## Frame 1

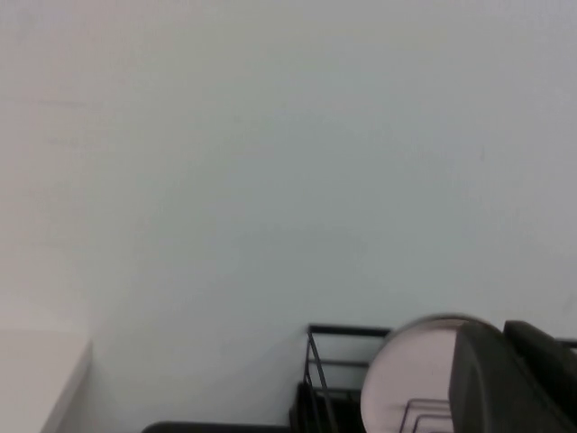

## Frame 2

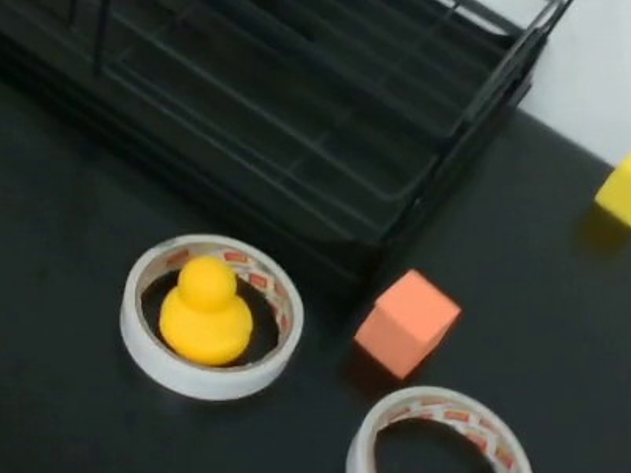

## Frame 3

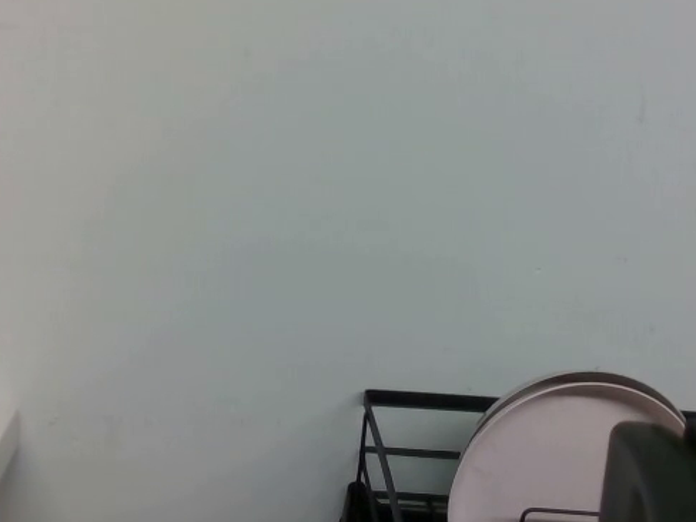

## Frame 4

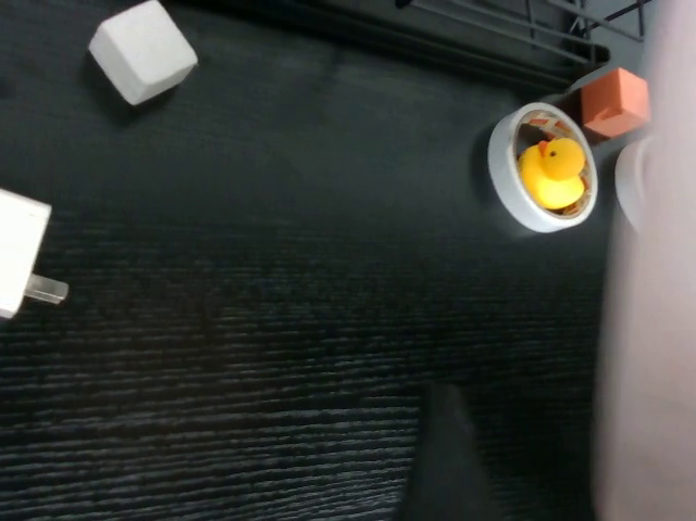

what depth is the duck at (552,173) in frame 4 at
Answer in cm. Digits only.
46.3

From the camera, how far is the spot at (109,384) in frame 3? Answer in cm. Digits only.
71.6

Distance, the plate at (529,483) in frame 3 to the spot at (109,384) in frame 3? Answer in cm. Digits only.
35.2

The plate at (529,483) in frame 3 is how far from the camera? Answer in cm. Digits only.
68.9

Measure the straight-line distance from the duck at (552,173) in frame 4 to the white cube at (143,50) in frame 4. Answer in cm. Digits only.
28.5

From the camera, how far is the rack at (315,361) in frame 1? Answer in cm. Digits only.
74.4

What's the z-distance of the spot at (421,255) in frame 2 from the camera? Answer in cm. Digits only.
61.5

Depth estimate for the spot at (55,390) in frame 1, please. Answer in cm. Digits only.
63.9

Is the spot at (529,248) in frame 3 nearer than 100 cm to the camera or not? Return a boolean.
true

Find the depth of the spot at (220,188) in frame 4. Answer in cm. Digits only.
35.3

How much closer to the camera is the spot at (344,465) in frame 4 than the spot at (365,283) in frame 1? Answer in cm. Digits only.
37.9

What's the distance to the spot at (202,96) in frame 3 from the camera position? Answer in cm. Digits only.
63.8

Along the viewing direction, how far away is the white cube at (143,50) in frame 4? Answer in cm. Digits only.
31.9

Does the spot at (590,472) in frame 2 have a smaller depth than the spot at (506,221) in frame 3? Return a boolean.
true

